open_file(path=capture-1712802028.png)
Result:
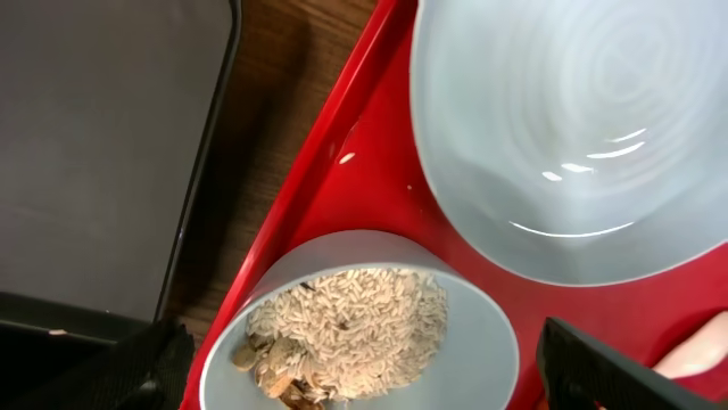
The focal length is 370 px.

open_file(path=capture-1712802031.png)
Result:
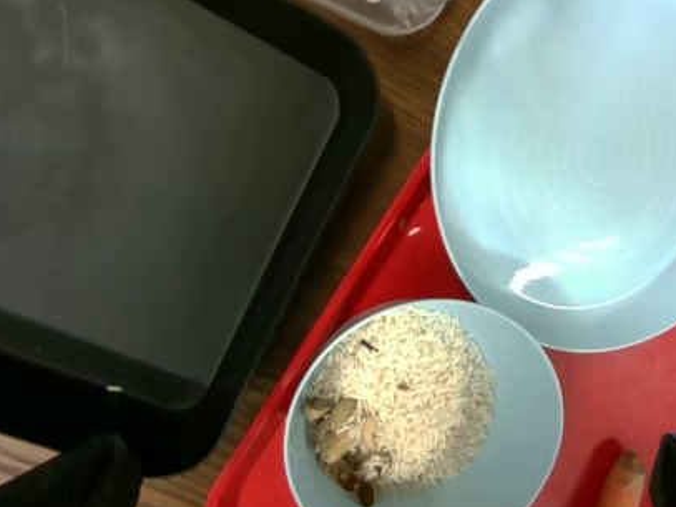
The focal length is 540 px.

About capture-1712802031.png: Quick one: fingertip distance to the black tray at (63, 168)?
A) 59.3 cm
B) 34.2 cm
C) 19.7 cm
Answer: C
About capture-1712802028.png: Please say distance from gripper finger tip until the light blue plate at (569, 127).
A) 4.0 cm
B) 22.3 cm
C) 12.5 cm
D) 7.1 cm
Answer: C
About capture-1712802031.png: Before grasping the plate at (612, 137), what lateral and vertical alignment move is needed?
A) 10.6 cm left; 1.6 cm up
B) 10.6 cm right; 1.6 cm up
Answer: B
